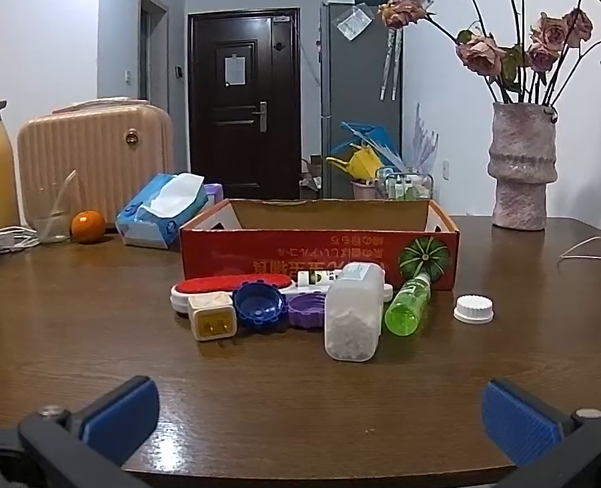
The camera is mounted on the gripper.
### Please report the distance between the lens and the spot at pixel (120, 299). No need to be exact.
22 inches

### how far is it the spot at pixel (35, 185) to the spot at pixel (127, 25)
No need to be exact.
115 inches

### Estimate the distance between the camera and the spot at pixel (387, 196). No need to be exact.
95 inches

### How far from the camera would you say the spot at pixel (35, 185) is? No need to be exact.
34 inches

